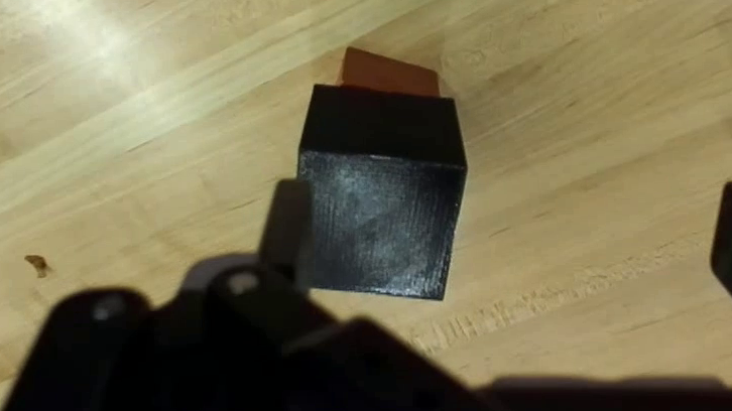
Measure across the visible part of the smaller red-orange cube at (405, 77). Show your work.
True size ≈ 5.3 cm
Endpoints: (342, 65), (441, 85)
Size in pixels = √((441 − 342)² + (85 − 65)²) = 101 px
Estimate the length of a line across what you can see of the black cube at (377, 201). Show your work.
True size ≈ 8.8 cm
Endpoints: (369, 291), (389, 92)
Size in pixels = √((389 − 369)² + (291 − 92)²) = 200 px
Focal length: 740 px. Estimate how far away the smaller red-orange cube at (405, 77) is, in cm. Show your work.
Depth = focal length × true size / size in pixels = 740 × 5.3 / 101 = 38.8 cm
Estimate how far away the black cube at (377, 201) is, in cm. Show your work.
Depth = focal length × true size / size in pixels = 740 × 8.8 / 200 = 32.6 cm
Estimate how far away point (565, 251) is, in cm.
44.0
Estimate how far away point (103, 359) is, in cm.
9.4
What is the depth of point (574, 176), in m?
0.419
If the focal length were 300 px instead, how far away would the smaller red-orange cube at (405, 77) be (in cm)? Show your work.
Depth = focal length × true size / size in pixels = 300 × 5.3 / 101 = 15.7 cm
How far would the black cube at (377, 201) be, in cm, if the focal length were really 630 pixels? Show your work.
Depth = focal length × true size / size in pixels = 630 × 8.8 / 200 = 27.7 cm
